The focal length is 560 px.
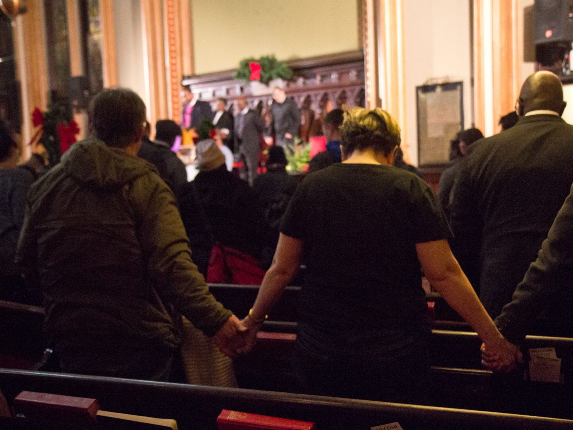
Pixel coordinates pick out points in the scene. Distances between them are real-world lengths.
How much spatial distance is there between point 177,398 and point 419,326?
680mm

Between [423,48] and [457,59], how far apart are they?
0.51 metres

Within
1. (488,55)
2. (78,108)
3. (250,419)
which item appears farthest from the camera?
(78,108)

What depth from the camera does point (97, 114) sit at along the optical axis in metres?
1.73

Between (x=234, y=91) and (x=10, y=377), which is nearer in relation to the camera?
(x=10, y=377)

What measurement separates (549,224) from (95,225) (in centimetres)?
150

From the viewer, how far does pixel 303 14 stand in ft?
35.5

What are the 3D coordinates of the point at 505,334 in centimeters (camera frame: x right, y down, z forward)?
(61, 33, 155)

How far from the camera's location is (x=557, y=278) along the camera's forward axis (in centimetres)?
145

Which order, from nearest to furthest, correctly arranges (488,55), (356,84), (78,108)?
1. (488,55)
2. (356,84)
3. (78,108)

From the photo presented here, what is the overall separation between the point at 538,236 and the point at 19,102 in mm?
13050

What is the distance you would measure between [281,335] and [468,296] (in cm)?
73

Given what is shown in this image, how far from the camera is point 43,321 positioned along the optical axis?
2.29m

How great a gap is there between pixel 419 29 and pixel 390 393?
23.3 ft

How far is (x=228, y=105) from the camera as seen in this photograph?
1102 centimetres

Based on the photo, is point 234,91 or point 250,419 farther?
point 234,91

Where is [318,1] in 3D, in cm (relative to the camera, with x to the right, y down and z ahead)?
(61, -407, 1064)

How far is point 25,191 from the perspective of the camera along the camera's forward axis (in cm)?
307

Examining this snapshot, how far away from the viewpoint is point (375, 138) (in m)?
1.62

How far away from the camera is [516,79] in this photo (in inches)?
274

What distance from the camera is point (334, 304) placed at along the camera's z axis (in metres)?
1.52

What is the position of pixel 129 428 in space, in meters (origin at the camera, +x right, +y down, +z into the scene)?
(-0.42, 0.57, 1.51)
